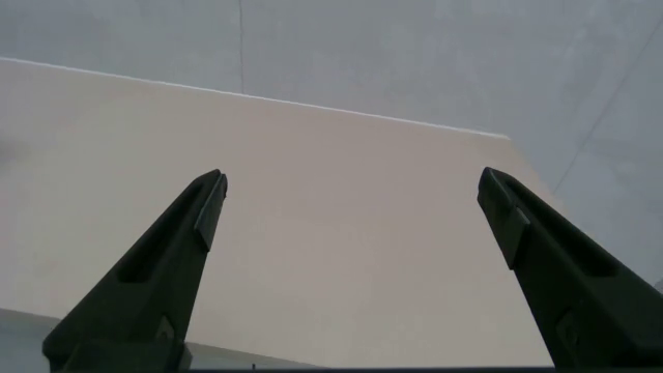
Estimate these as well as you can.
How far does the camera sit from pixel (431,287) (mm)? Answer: The camera is separated from pixel (431,287) by 387 mm.
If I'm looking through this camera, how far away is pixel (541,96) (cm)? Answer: Pixel (541,96) sits 70.5 cm from the camera.
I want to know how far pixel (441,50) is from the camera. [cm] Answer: Pixel (441,50) is at a depth of 67.3 cm.
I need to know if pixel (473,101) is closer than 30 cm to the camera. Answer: No.
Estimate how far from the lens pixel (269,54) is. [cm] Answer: The estimated depth of pixel (269,54) from the camera is 71.8 cm.
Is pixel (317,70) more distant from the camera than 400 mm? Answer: Yes.
